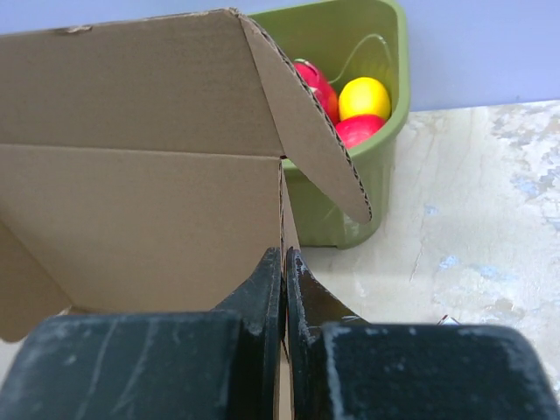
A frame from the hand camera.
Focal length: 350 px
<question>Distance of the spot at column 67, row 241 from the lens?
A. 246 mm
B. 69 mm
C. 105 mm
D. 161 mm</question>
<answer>A</answer>
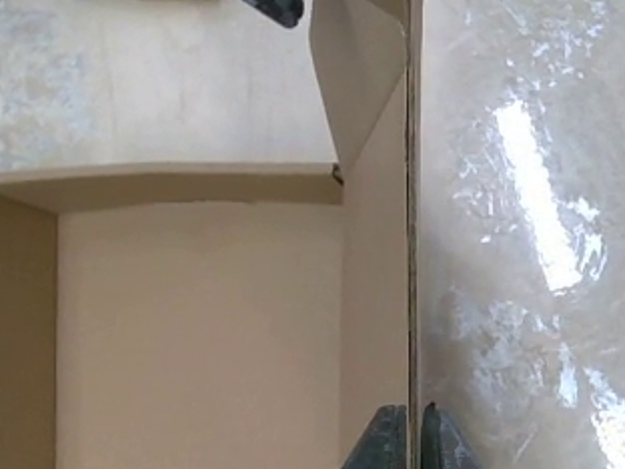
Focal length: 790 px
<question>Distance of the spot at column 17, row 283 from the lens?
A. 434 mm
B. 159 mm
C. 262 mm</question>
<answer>A</answer>
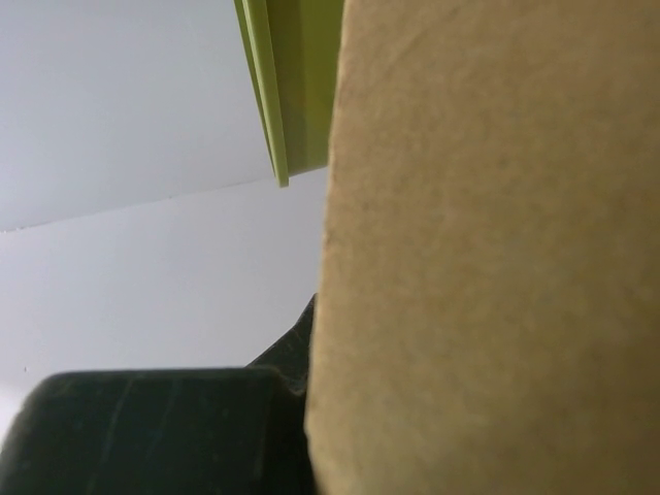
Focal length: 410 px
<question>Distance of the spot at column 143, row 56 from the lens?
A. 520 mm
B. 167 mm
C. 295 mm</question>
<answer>A</answer>
